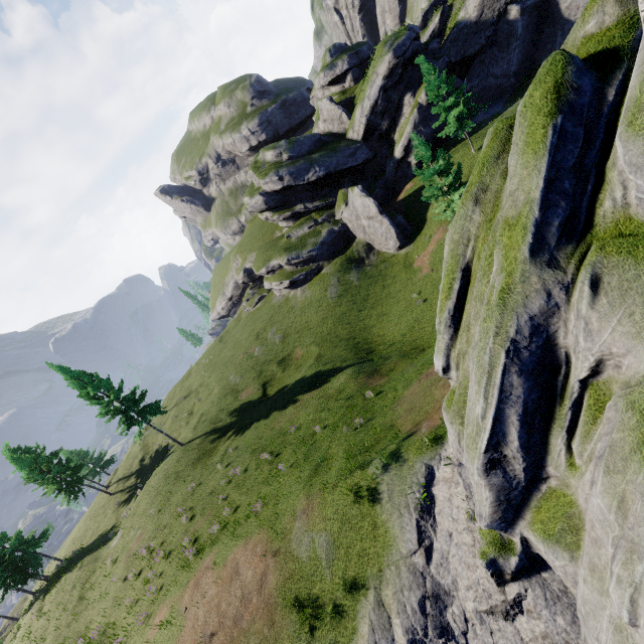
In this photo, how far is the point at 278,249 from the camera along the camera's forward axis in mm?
46188

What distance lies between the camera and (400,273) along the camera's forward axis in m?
36.5

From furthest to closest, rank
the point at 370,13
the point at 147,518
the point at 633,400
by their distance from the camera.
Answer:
the point at 370,13 → the point at 147,518 → the point at 633,400

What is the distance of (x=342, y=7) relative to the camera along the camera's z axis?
62.7 metres

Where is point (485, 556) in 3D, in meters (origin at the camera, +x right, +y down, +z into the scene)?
(4.61, 6.62, 9.07)

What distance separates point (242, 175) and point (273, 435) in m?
58.2

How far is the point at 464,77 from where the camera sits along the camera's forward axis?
40312 mm

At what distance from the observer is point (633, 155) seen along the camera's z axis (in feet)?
18.6

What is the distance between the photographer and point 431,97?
31406 mm

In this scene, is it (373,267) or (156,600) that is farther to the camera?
(373,267)

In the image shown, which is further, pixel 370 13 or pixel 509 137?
pixel 370 13

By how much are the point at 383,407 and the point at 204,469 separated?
19244 millimetres

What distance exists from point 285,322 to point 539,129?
38204 millimetres

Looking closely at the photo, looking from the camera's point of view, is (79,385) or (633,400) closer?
(633,400)

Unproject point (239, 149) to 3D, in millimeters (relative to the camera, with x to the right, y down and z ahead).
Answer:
(-15950, -33563, 62625)

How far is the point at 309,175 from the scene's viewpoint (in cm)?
4134

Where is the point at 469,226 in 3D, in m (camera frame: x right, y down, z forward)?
(3.89, -2.51, 8.49)

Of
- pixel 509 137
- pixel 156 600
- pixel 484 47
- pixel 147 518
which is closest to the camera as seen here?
pixel 509 137

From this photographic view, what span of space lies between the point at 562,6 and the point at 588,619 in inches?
2008

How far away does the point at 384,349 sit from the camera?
98.4 ft

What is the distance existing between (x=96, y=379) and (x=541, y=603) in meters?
37.1

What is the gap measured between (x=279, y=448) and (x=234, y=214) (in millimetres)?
56724

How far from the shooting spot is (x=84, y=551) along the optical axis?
3353cm
